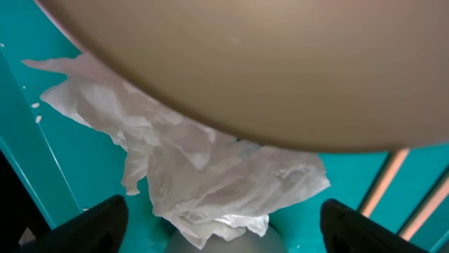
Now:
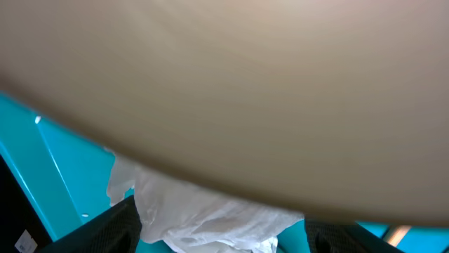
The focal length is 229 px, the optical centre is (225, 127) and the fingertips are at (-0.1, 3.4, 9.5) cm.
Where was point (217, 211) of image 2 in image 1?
[217, 185]
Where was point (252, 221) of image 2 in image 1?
[249, 196]
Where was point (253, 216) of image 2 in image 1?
[249, 190]
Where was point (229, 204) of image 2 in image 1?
[227, 180]
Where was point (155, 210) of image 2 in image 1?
[165, 189]
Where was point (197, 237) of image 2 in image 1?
[201, 213]
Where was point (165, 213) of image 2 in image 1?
[173, 191]
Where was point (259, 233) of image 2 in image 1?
[255, 208]
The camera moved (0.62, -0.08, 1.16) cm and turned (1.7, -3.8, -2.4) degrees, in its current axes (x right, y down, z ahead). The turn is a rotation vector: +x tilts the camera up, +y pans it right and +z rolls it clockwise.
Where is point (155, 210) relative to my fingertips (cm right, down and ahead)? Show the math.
Same point in image 1: (165, 189)
Lens distortion: small
With the camera's turn undone = (165, 189) rotated by (-1.7, 3.8, 2.4) degrees = (178, 193)
Shift in x = 178 - 155 = 23 px
Pixels from centre = 178 - 225 = -47 px
Depth = (focal length * move right - pixels from centre * move ahead) / shift = (229 * 0.62 - (-47) * 1.16) / 23 = (141.98 - (-54.52)) / 23 = 196.5 / 23 = 8.5 cm
Right of the camera = (x - centre x) * depth / focal length = (155 - 225) * 8.5 / 229 = -2.6 cm
Down from the camera = (y - centre y) * depth / focal length = (210 - 127) * 8.5 / 229 = 3.1 cm
Offset = (right, down, depth) - fingertips = (-2.6, 3.1, 8.5) - (-0.1, 3.4, 9.5) = (-2.5, -0.3, -1.0) cm
Would the fingertips close on that exact spot? maybe
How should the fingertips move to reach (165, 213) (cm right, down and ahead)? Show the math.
Same point in image 1: (173, 191)
Lens distortion: small
With the camera's turn undone = (173, 191) rotated by (-1.7, 3.8, 2.4) degrees = (186, 196)
Shift in x = 186 - 165 = 21 px
Pixels from centre = 186 - 225 = -39 px
Depth = (focal length * move right - pixels from centre * move ahead) / shift = (229 * 0.62 - (-39) * 1.16) / 21 = (141.98 - (-45.24)) / 21 = 187.22 / 21 = 8.9 cm
Right of the camera = (x - centre x) * depth / focal length = (165 - 225) * 8.9 / 229 = -2.3 cm
Down from the camera = (y - centre y) * depth / focal length = (213 - 127) * 8.9 / 229 = 3.3 cm
Offset = (right, down, depth) - fingertips = (-2.3, 3.3, 8.9) - (-0.1, 3.4, 9.5) = (-2.2, -0.1, -0.6) cm
Would the fingertips close on that exact spot? maybe
